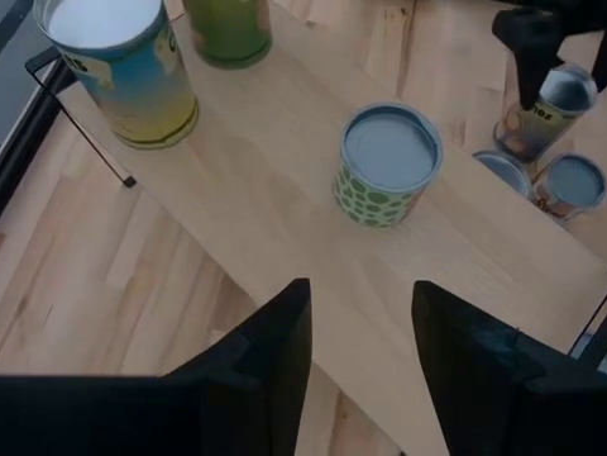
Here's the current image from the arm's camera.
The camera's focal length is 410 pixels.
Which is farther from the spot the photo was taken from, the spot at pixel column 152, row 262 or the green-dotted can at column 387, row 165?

spot at pixel column 152, row 262

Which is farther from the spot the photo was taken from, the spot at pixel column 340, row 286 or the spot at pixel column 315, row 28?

spot at pixel column 315, row 28

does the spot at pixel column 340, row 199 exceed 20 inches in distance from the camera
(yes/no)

No.

